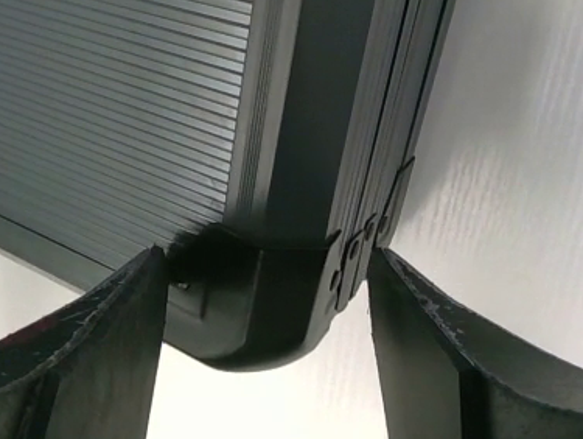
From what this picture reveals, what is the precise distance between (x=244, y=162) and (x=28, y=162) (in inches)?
2.78

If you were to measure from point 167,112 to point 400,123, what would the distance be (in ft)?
0.22

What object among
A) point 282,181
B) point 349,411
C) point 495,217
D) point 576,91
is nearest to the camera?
point 282,181

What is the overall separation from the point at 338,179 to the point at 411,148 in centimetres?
8.0

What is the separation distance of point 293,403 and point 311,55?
0.20 metres

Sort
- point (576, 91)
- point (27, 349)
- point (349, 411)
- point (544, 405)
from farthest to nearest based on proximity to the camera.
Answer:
point (349, 411) → point (576, 91) → point (27, 349) → point (544, 405)

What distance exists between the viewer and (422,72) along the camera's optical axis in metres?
0.17

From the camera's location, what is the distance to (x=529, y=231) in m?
0.20

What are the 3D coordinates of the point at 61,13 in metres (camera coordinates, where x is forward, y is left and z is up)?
(0.140, 0.054, 0.049)

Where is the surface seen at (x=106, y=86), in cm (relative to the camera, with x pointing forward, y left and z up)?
(14.1, 4.4, 3.1)

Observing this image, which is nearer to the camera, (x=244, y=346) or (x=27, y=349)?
(x=27, y=349)

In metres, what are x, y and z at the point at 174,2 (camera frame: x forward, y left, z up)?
(0.123, 0.024, 0.045)

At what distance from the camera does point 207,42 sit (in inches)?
4.82

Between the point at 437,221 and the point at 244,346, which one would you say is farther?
the point at 437,221

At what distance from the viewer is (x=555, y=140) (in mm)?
192

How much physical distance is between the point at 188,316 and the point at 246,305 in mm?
20

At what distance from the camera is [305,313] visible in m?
0.14

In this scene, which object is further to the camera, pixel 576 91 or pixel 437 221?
pixel 437 221

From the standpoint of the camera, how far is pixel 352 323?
25.0 centimetres

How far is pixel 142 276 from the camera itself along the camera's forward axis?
0.12m

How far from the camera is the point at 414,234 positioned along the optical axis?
8.83 inches

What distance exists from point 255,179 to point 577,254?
0.413 feet

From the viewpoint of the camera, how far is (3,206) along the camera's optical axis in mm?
174
